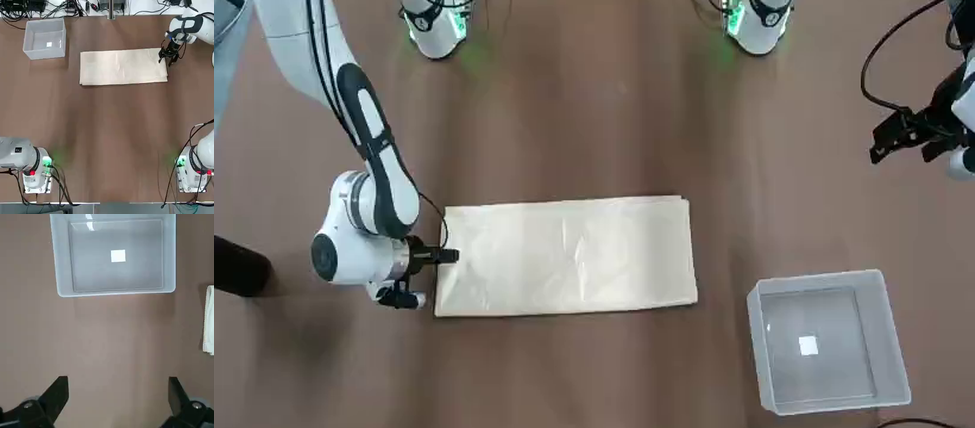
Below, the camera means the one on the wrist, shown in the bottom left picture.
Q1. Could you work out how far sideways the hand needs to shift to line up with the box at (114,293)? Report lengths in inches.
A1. The off-center distance of the box at (114,293) from the gripper centerline is 1.4 in to the left.

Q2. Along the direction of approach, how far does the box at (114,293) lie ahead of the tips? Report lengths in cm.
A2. Counting only the direction the gripper points, the box at (114,293) is ahead of the jaw tips by 33.3 cm.

